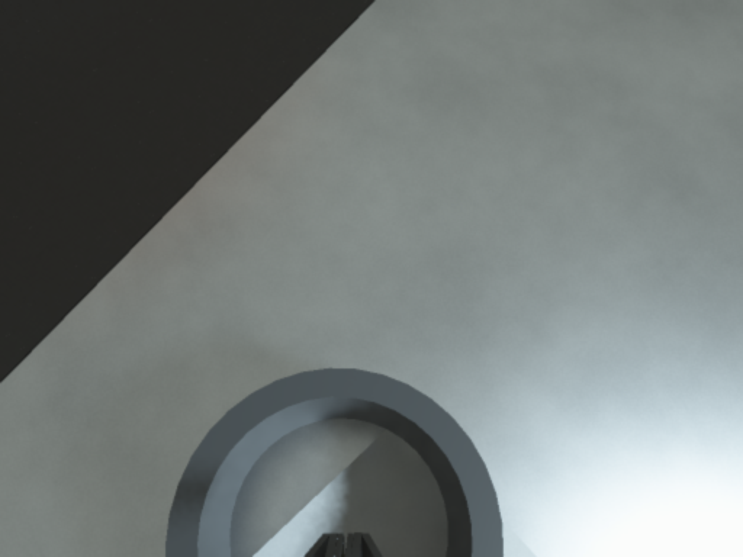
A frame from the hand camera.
Q1. Question for the scene: gripper goes 11 centimetres ahead in its facing direction — is the roll of tape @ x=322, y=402 still beyond it?
A1. No

Q2. Question for the scene: gripper goes 6.1 centimetres ahead in its facing direction — is point x=174, y=425 still beyond it?
A2. Yes

Q3. Question for the scene: gripper goes 33 centimetres ahead in its facing direction — is point x=588, y=47 still beyond it?
A3. No

Q4. Question for the scene: gripper goes 20 centimetres ahead in its facing direction — is point x=633, y=427 still beyond it?
A4. No

Q5. Horizontal and vertical move so the jaws point at the roll of tape, in cm? Roughly is fine.
A5. Left by 1 centimetre, up by 2 centimetres

